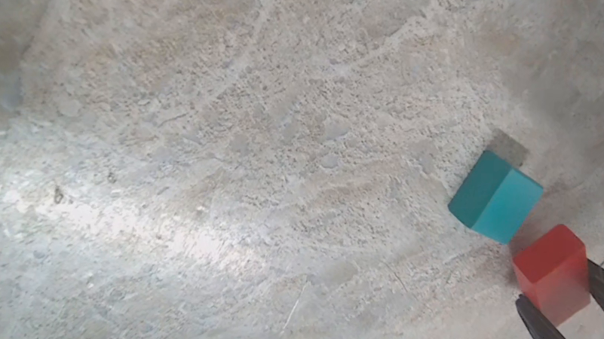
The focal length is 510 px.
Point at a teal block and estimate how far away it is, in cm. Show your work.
Location: (495, 200)
Opposite edges: (474, 230), (515, 168)
Size in pixels = √((515 - 474)² + (230 - 168)²) = 74 px
Physical size ≈ 2.8 cm
Distance from the camera = focal length · physical size / size in pixels = 510 · 2.8 / 74 = 19.3 cm
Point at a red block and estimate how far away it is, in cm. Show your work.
Location: (550, 265)
Opposite edges: (528, 297), (585, 254)
Size in pixels = √((585 - 528)² + (297 - 254)²) = 71 px
Physical size ≈ 3.4 cm
Distance from the camera = focal length · physical size / size in pixels = 510 · 3.4 / 71 = 24.4 cm
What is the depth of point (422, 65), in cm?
17.5
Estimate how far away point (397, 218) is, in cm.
20.2
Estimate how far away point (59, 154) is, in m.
0.13
